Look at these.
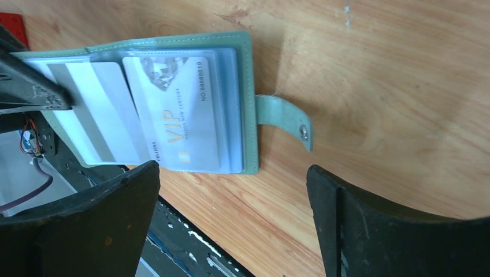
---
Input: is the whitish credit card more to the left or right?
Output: left
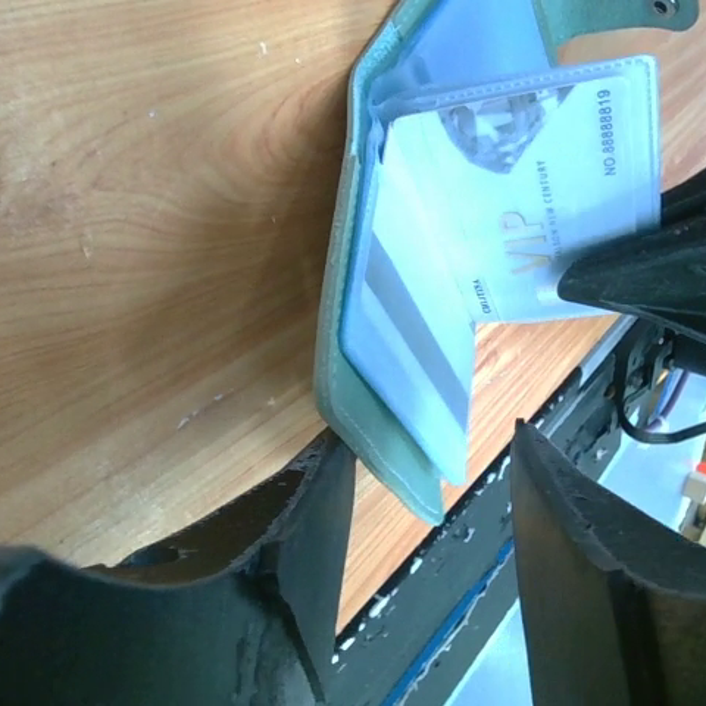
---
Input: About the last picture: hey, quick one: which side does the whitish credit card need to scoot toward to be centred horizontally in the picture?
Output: left
